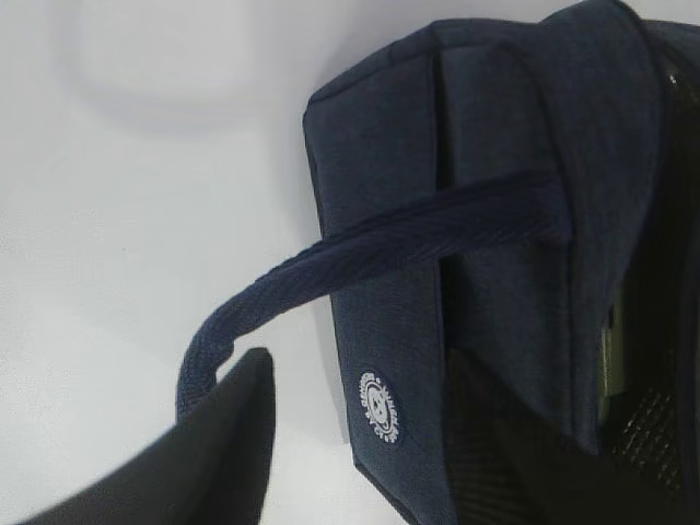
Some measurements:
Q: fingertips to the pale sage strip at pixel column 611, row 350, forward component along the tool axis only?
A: 4.5 inches
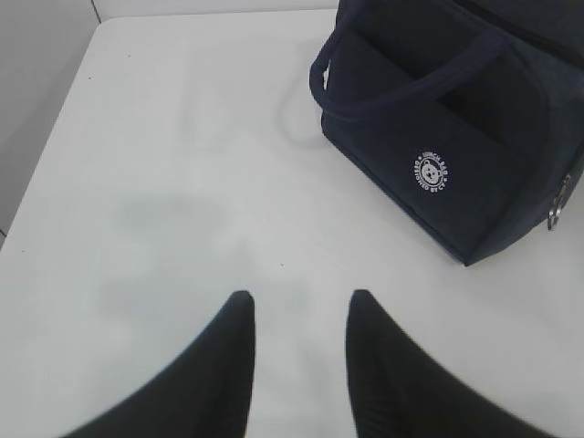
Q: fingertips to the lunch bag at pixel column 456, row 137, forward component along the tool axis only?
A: 9.0 inches
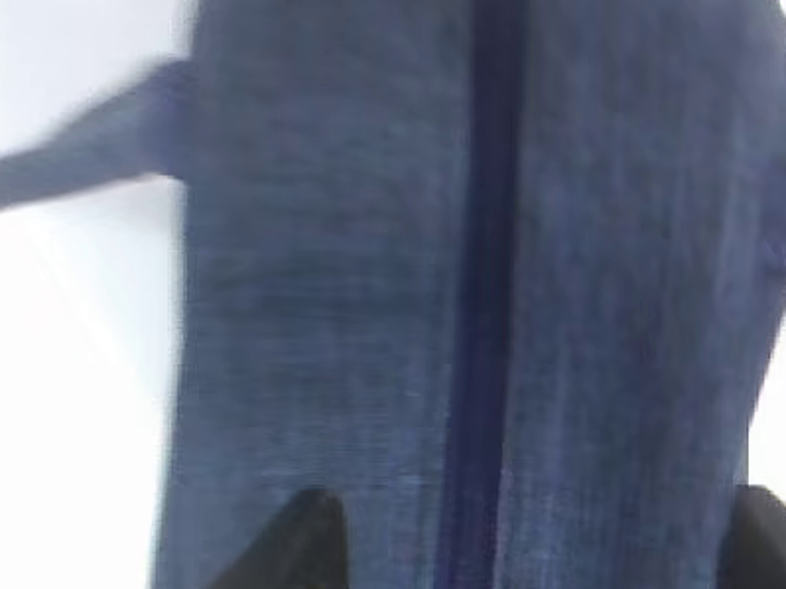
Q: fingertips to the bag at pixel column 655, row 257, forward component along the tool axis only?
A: 2.4 inches
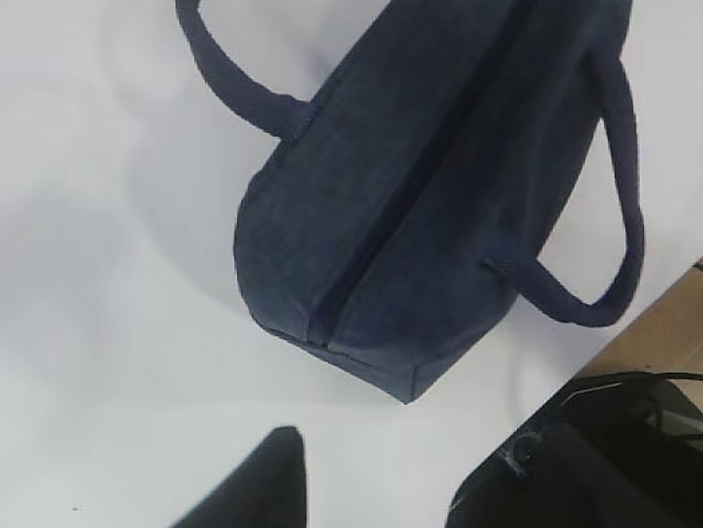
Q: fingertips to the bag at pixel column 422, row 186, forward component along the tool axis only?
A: 7.3 inches
